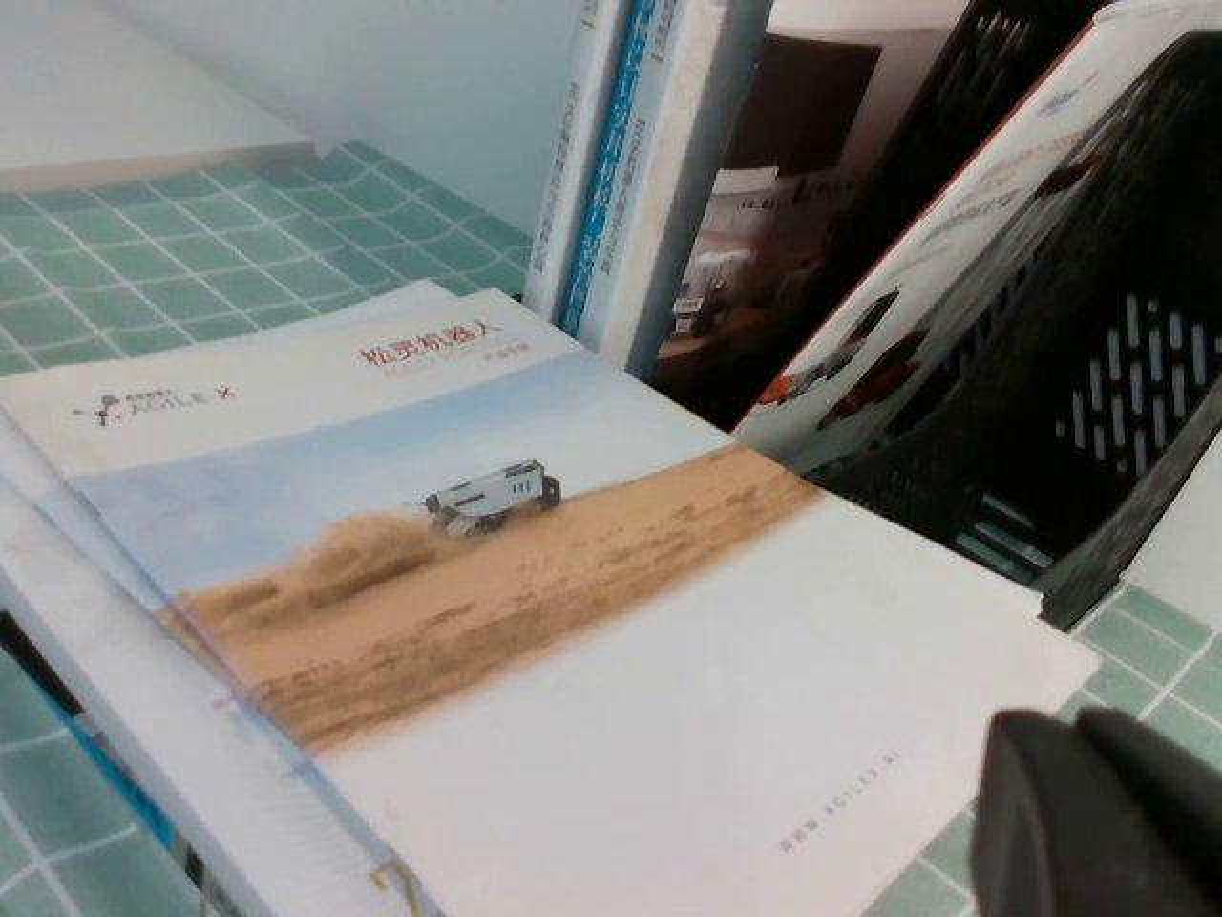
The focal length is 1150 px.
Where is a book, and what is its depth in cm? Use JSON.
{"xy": [600, 663], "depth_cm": 29.8}
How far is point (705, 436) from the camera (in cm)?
39.5
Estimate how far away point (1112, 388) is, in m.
0.538
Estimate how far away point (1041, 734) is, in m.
0.105
